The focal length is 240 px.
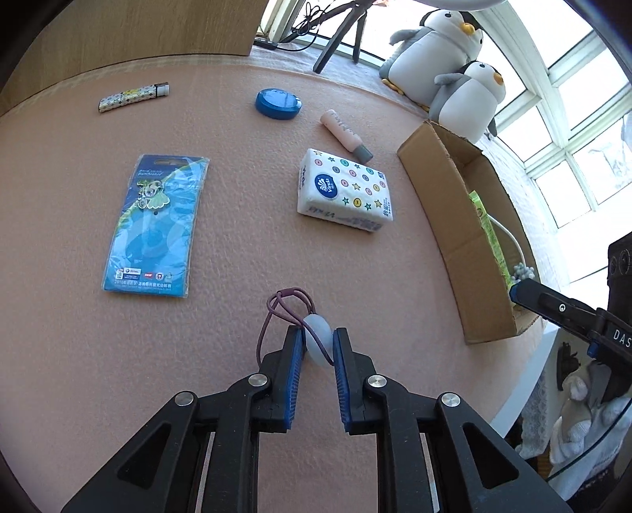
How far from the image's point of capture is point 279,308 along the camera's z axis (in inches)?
6.02

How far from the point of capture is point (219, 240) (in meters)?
0.151

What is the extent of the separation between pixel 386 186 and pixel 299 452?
216 mm

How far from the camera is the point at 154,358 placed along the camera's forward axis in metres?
0.110

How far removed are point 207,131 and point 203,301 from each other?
0.152 metres

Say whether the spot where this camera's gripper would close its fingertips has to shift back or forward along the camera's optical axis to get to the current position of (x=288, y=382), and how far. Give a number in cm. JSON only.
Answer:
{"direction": "back", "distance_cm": 5.5}

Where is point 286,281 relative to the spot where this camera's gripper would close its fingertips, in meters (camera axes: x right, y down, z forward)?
(-0.020, -0.027, 0.031)

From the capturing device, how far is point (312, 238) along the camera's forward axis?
0.181m

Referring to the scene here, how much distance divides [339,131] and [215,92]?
0.147m

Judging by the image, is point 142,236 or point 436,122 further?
point 436,122

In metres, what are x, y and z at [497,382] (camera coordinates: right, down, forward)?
(0.231, 0.146, 0.223)

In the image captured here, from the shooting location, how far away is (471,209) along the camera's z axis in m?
0.195

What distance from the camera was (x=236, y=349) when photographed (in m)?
0.133

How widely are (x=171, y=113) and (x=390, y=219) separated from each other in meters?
0.231

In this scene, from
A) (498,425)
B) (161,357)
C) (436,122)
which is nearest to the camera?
(161,357)

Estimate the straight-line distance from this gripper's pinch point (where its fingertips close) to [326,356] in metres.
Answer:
0.020

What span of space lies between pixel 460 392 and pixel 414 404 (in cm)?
18.9

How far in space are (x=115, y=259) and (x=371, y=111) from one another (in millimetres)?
362

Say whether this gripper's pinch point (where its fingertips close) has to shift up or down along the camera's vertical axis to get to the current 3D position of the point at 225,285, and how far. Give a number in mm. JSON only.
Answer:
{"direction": "up", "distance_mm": 25}

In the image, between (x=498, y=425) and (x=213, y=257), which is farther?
(x=498, y=425)

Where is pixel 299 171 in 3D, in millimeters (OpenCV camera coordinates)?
(-16, -85, 200)

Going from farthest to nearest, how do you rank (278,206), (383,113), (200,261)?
1. (383,113)
2. (278,206)
3. (200,261)

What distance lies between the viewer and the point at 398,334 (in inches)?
7.23

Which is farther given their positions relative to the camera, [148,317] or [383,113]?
[383,113]

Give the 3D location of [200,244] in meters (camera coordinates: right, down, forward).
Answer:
(-0.077, -0.016, 0.145)

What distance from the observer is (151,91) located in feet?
0.507

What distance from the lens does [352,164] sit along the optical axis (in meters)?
0.189
